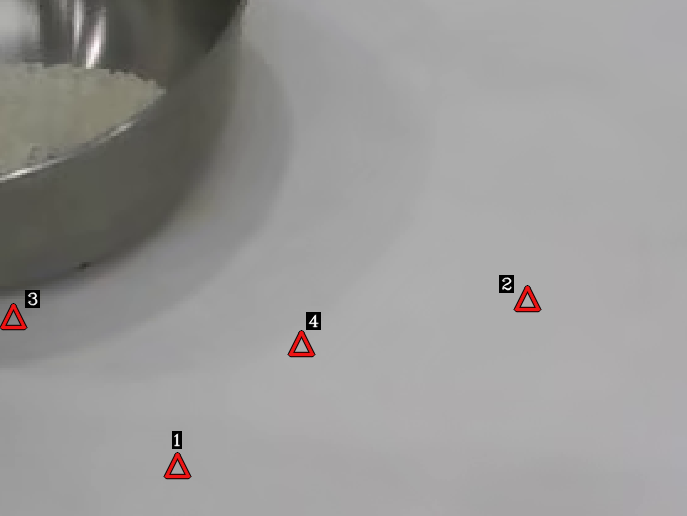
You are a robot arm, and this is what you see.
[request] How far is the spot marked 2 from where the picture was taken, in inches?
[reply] 13.3
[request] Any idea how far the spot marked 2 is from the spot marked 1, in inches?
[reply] 4.0
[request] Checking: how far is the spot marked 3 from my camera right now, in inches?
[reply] 13.9
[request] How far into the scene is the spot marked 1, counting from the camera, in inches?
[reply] 12.3
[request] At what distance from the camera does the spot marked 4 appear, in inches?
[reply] 13.2
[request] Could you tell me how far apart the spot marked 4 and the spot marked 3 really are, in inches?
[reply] 3.1
